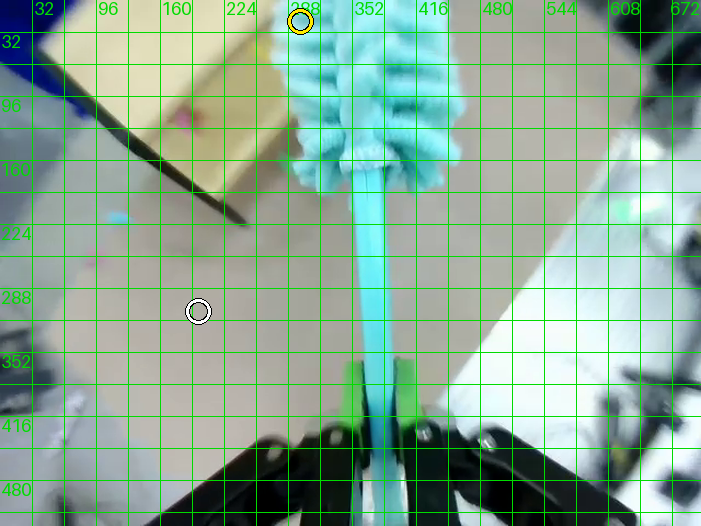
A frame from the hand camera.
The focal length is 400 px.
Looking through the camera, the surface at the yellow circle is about 12.6 cm away.
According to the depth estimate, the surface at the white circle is 58.2 cm from the camera.
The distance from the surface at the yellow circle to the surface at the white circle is 53.0 cm.
